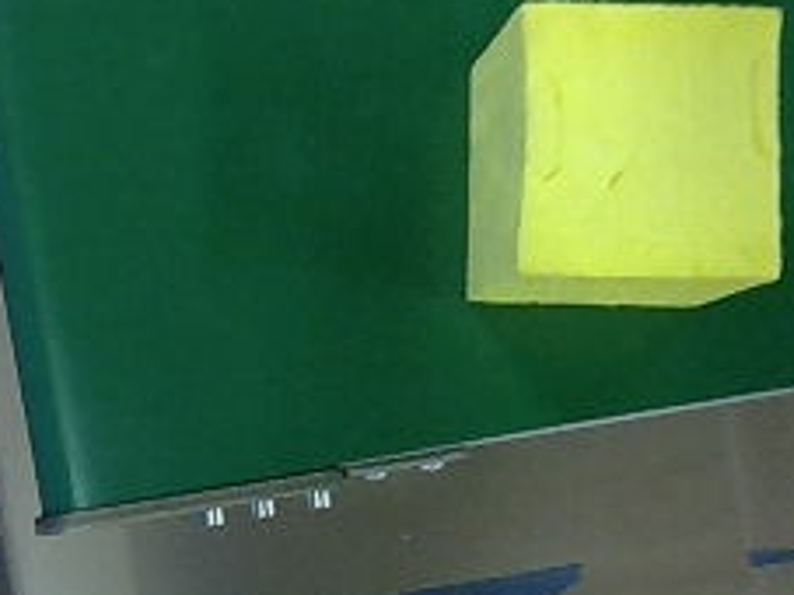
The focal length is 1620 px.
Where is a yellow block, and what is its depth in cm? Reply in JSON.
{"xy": [620, 120], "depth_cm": 36.7}
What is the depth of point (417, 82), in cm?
42.2
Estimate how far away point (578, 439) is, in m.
0.492
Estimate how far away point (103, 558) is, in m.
0.494
